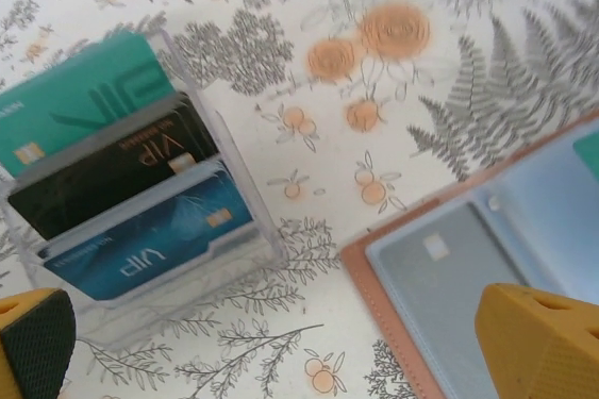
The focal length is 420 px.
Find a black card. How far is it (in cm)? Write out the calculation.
Location: (170, 140)
Edge pixels: (20, 213), (201, 120)
Apparent size = √((201 − 20)² + (213 − 120)²) = 203 px
Actual size ≈ 9.3 cm
Depth = focal length × actual size ÷ apparent size = 420 × 9.3 ÷ 203 = 19.2 cm
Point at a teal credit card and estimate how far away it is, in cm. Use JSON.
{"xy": [116, 77], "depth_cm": 19.2}
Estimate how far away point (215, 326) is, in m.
0.214
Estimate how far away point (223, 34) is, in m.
0.264
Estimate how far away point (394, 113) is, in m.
0.233
